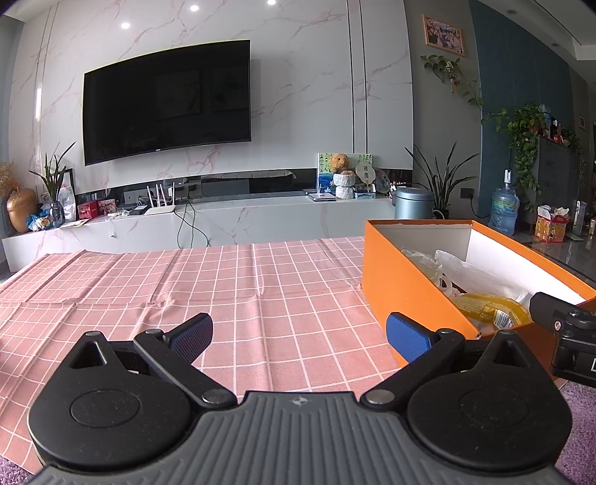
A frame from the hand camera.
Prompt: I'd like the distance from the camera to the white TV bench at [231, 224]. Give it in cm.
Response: 162.6

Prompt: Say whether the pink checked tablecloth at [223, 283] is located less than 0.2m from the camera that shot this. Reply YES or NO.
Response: NO.

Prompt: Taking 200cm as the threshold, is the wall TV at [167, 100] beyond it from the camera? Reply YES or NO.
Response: NO.

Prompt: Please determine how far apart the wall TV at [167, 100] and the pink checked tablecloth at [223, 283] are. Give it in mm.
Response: 1545

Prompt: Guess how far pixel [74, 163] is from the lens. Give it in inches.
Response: 60.0

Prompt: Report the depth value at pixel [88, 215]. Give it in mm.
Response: 1624

